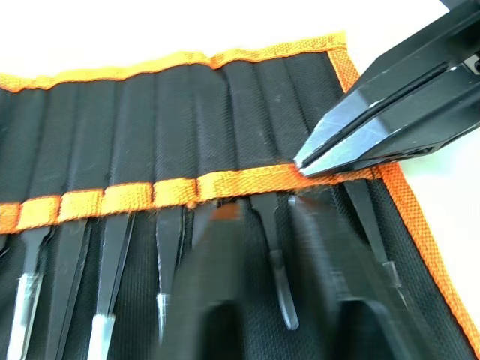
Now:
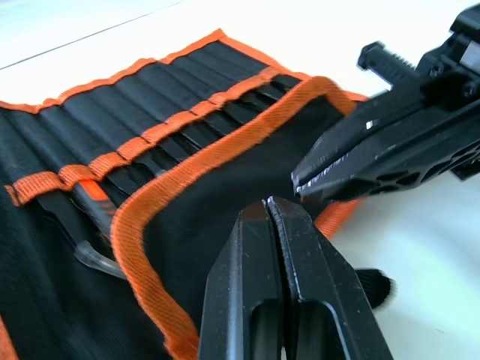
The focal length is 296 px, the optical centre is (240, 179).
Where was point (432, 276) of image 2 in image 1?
out of view
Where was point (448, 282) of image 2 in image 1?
out of view
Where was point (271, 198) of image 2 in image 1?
on the gripper
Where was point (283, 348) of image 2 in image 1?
on the gripper
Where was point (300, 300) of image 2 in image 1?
on the gripper
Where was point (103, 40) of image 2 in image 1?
out of view
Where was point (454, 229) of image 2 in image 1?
out of view
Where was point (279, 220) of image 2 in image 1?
on the gripper
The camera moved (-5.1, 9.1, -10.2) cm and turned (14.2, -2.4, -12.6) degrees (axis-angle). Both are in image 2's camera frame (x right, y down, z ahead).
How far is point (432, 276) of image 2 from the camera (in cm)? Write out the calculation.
Same point in image 1: out of view, so can't triangulate
Estimated depth ≈ 12.1 cm
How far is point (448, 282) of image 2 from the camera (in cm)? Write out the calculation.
Same point in image 1: out of view, so can't triangulate
Estimated depth ≈ 12.0 cm
